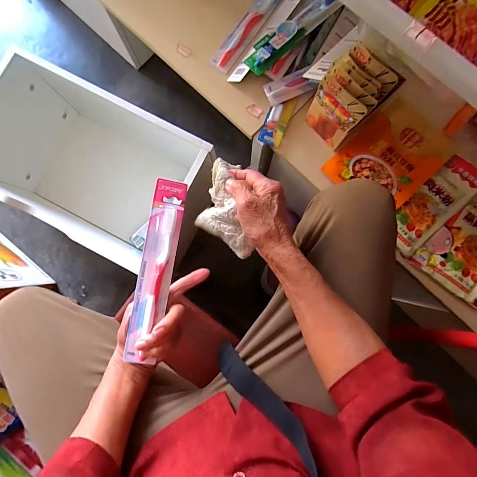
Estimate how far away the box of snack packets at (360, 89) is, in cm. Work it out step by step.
Edges: (311, 128), (380, 59)
Actual size across the view: about 15.5 cm
Apparent size = sqrt((380 - 311)^2 + (128 - 59)^2) = 98 px
Focal length: about 290 px
Distance from the camera = focal length * actual size / apparent size = 290 * 15.5 / 98 = 45.9 cm
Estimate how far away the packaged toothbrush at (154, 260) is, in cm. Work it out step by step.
Edges: (172, 180), (138, 364)
Actual size across the view: about 24.0 cm
Apparent size = sqrt((172 - 138)^2 + (364 - 180)^2) = 187 px
Distance from the camera = focal length * actual size / apparent size = 290 * 24.0 / 187 = 37.2 cm
